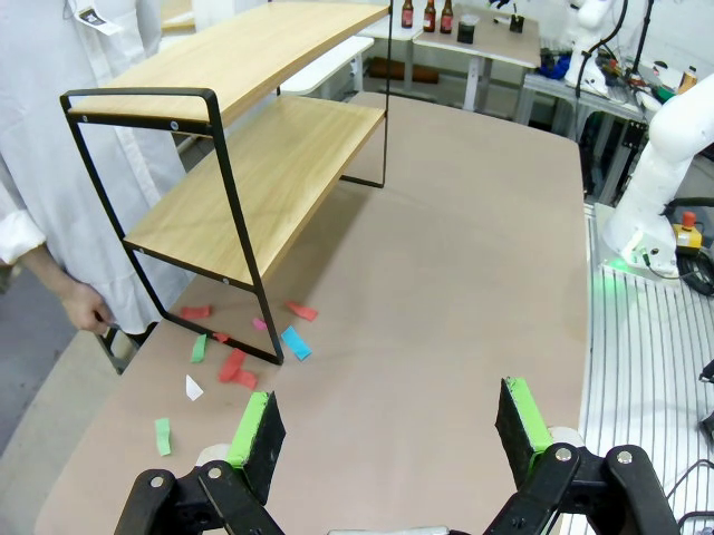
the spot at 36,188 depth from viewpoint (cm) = 46.3
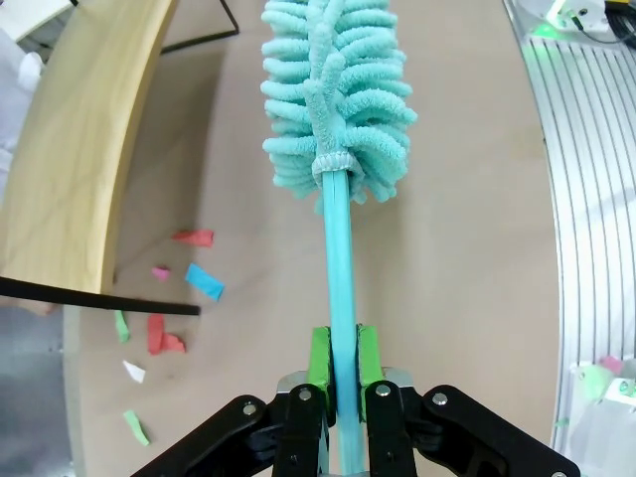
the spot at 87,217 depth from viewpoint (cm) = 25.1
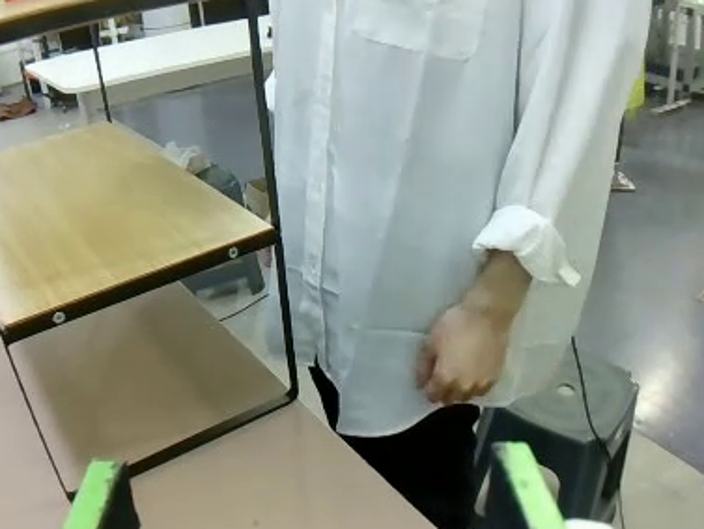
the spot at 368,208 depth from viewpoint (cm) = 63.7
